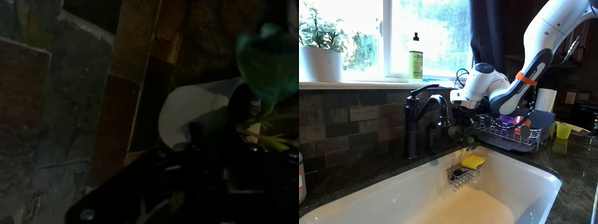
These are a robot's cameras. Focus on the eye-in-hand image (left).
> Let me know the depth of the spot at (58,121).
~16.1 centimeters
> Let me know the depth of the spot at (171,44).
~25.3 centimeters
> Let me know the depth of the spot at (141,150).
~25.3 centimeters
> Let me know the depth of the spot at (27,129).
~14.4 centimeters
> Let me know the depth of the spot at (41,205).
~16.4 centimeters
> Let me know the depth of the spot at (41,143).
~15.4 centimeters
